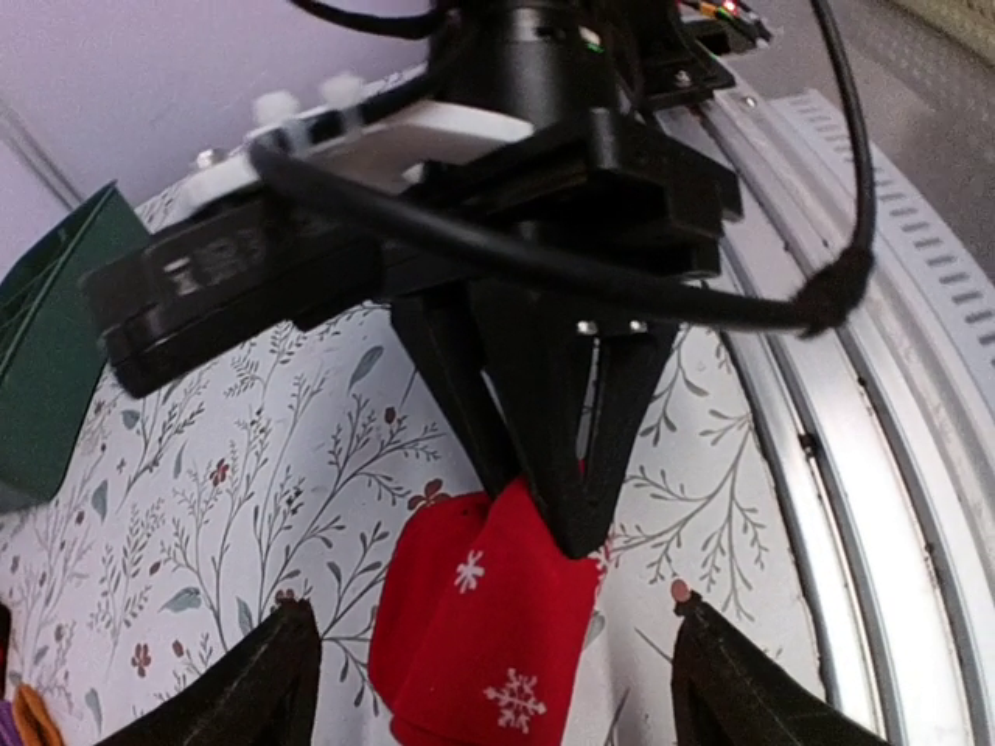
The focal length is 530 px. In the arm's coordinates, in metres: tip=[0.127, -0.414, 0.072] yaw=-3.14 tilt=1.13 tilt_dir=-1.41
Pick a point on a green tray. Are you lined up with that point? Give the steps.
Green tray: pixel (53, 358)
Spot straight below the gripper: (532, 650)
Gap right in the image ≈ -0.352 m
Gap up in the image ≈ 0.172 m
Image right, in the arm's axes = (cos(yaw), sin(yaw)) = (cos(-3.14), sin(-3.14)) = (-1.000, -0.002)
Image up, in the arm's axes = (-sin(yaw), cos(yaw)) = (0.002, -1.000)
Move = gap right * image right + gap up * image up = -0.352 * (-1.000, -0.002) + 0.172 * (0.002, -1.000) = (0.352, -0.171) m
New position = tip + move = (0.127, -0.414) + (0.352, -0.171) = (0.479, -0.585) m
Distance to move = sqrt(0.352^2 + (-0.171)^2) = 0.391 m
Lined up (within 0.02 m)? 0.391 >= 0.02, so no
